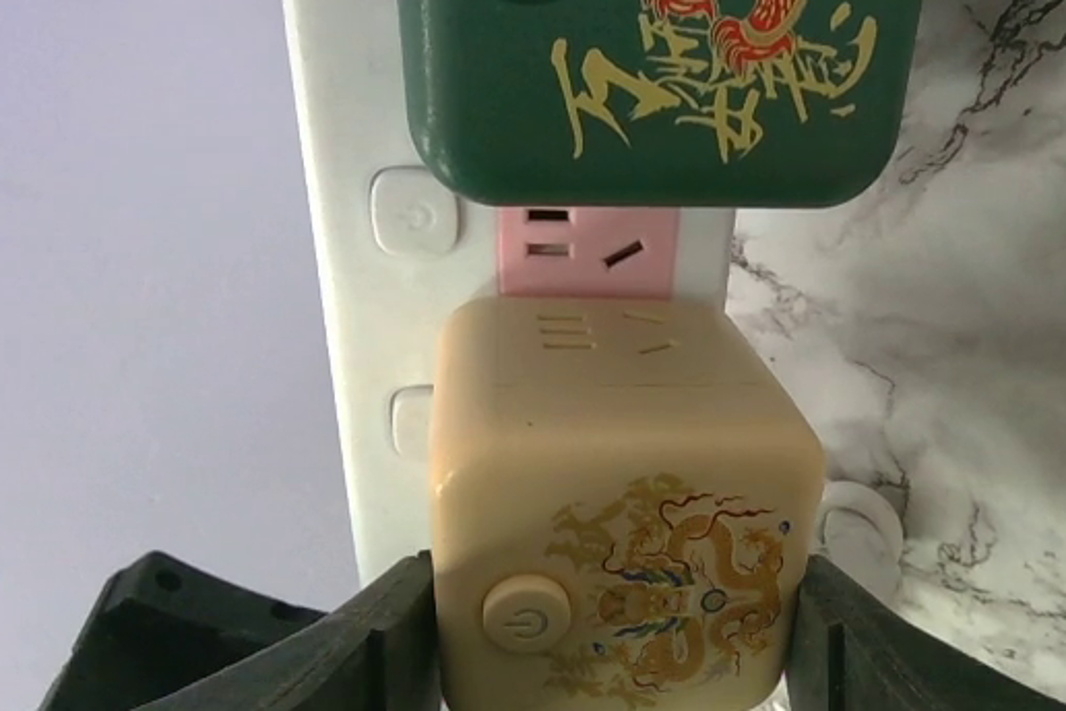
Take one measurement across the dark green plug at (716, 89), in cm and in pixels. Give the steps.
Real span ≈ 6.1 cm
Opposite edges: (405, 89), (905, 89)
Span in pixels = 905 - 405 = 500 px
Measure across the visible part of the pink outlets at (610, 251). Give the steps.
Real span ≈ 3.0 cm
Opposite edges: (498, 250), (676, 253)
Span in pixels = √((676 - 498)² + (253 - 250)²) = 178 px
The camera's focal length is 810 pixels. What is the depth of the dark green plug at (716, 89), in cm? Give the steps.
Distance = focal length × real span / span in pixels = 810 × 6.1 / 500 = 9.9 cm
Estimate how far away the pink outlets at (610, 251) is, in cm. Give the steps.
Distance = focal length × real span / span in pixels = 810 × 3.0 / 178 = 13.7 cm
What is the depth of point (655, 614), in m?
0.118
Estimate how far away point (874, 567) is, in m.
0.206
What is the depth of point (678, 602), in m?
0.118
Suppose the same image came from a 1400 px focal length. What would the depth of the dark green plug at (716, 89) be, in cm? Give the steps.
Distance = focal length × real span / span in pixels = 1400 × 6.1 / 500 = 17.1 cm
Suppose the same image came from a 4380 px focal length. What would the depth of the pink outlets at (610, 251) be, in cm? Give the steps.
Distance = focal length × real span / span in pixels = 4380 × 3.0 / 178 = 73.8 cm
